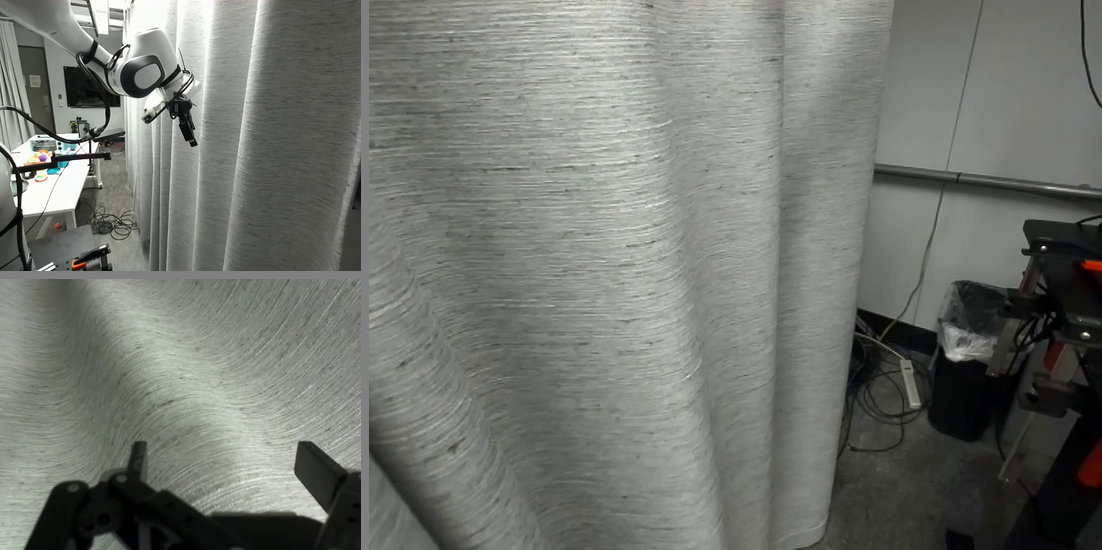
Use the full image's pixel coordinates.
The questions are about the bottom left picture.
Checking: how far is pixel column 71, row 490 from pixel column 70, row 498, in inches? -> 0.2
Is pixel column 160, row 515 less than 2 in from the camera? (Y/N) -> N.
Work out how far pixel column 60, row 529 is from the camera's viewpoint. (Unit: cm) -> 8.4
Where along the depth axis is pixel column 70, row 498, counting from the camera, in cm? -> 9.9
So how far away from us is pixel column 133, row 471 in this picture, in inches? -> 4.8
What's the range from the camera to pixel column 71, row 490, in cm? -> 10.3
